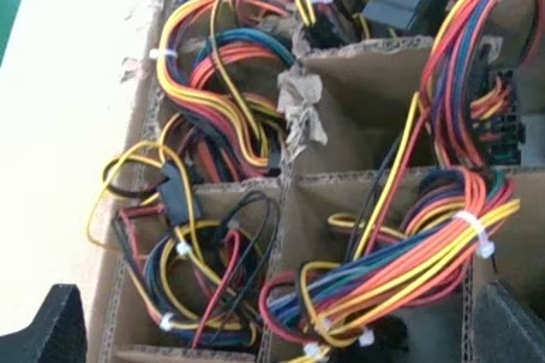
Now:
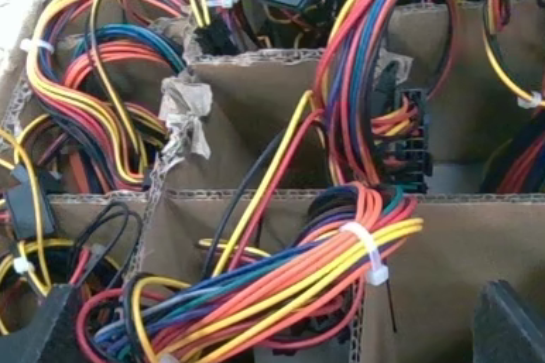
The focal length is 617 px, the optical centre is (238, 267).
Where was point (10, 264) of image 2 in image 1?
[172, 247]
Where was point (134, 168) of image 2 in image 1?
[257, 152]
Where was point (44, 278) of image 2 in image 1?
[198, 254]
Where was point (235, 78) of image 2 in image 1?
[340, 66]
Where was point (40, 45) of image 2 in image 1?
[166, 54]
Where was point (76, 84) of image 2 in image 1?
[201, 84]
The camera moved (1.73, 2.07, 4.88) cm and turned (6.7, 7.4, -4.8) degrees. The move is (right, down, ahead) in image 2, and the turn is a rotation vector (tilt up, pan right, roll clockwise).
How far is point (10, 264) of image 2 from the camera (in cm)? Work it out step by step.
Same point in image 1: (172, 247)
Lens distortion: small
Without the rotation = (172, 247) rotated by (-6.7, -7.4, 4.8) degrees = (88, 311)
Parallax in x = 88 − 10 = 78 px
Pixels from centre = 88 − 238 = -150 px
Depth = (focal length × move right − pixels from centre × move ahead) ÷ parallax = (617 × 1.73 − (-150) × 4.88) ÷ 78 = (1067.41 − (-732)) ÷ 78 = 1799.41 ÷ 78 = 23.1 cm
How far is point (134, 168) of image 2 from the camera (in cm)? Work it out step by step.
Same point in image 1: (257, 152)
Lens distortion: small
Without the rotation = (257, 152) rotated by (-6.7, -7.4, 4.8) degrees = (184, 224)
Parallax in y = 224 − 168 = 56 px
Pixels from centre = 224 − 267 = -43 px
Depth = (focal length × move down − pixels from centre × move ahead) ÷ parallax = (617 × 2.07 − (-43) × 4.88) ÷ 56 = (1277.19 − (-209.84)) ÷ 56 = 1487.03 ÷ 56 = 26.6 cm
